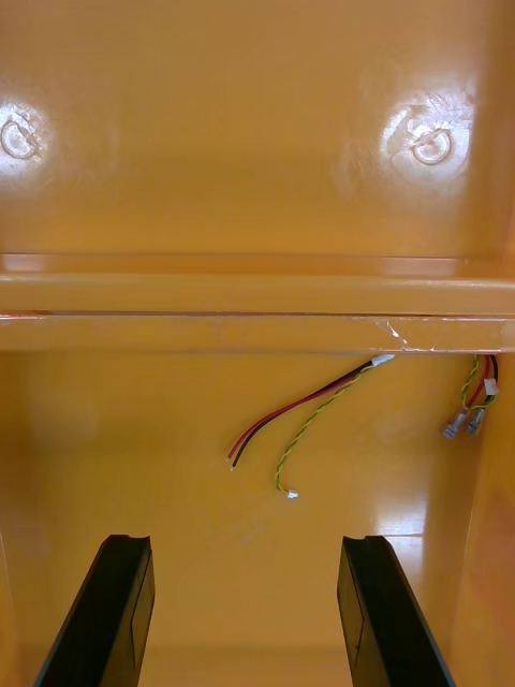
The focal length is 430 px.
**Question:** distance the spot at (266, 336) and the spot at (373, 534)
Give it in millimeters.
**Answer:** Best guess: 177 mm.

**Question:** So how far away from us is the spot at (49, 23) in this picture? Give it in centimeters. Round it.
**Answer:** Close to 20 cm.

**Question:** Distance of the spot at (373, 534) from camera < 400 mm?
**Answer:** yes

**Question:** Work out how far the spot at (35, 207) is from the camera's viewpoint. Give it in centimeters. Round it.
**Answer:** 22 cm.

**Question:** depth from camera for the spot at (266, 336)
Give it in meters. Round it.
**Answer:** 0.17 m or so.

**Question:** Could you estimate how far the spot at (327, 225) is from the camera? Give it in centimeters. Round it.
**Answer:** The camera is 22 cm from the spot at (327, 225).

